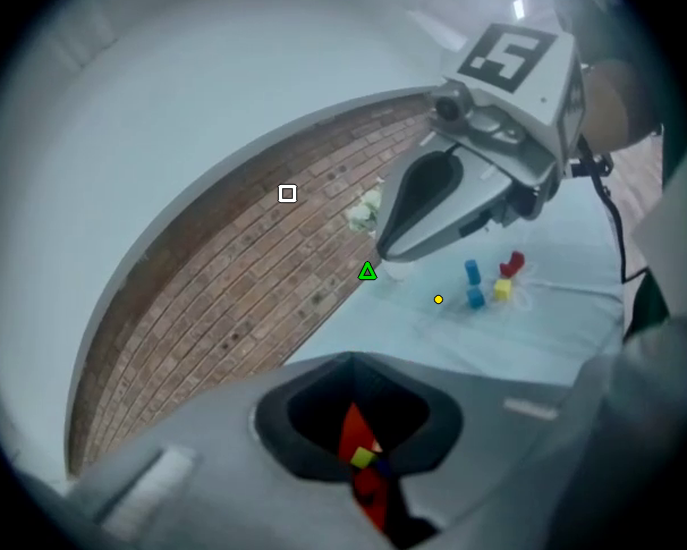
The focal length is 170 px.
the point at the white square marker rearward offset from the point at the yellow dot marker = 0.19 metres
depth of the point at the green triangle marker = 0.80 metres
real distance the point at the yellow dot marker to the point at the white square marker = 0.65 metres
